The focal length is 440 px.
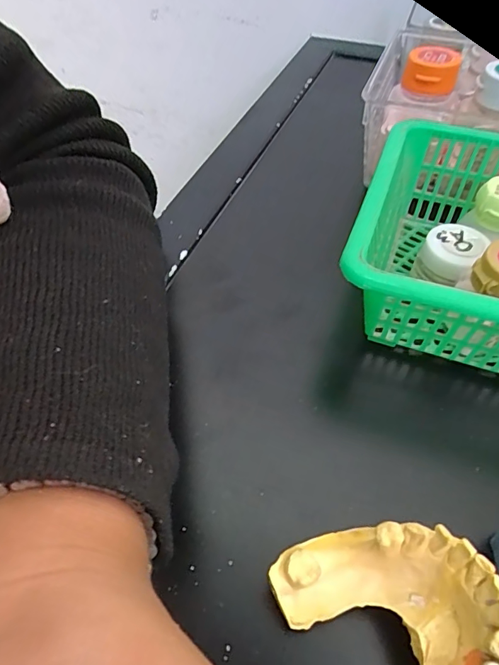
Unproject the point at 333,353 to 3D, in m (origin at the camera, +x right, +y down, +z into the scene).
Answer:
(0.042, 0.011, 0.222)

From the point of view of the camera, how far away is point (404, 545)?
134 millimetres

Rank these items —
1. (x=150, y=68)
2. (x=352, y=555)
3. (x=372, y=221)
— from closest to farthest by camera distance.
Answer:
(x=352, y=555) → (x=372, y=221) → (x=150, y=68)

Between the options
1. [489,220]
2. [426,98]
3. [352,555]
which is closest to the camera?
[352,555]

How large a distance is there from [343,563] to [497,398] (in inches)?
4.52

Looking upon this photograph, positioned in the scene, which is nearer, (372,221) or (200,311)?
(372,221)

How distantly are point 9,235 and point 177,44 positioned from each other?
0.491 m

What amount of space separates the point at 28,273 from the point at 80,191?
0.038 meters

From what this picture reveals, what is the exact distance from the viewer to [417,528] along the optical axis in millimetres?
131

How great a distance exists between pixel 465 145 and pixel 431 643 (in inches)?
8.95

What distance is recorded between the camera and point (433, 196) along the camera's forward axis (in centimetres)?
25.3

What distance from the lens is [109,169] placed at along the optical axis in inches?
7.41

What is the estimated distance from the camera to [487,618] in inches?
4.70

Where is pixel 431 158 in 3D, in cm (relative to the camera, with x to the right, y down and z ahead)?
(10.2, -9.8, 24.8)

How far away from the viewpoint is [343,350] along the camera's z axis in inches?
8.73

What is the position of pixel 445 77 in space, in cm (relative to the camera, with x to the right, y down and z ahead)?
(10.6, -13.9, 24.0)

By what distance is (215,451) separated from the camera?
19.4 cm

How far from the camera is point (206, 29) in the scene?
464mm

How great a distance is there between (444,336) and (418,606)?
0.340 feet

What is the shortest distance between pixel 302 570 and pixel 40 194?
160 mm

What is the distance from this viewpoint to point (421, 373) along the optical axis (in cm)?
21.5

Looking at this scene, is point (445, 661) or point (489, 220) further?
point (489, 220)

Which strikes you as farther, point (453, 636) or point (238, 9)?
point (238, 9)
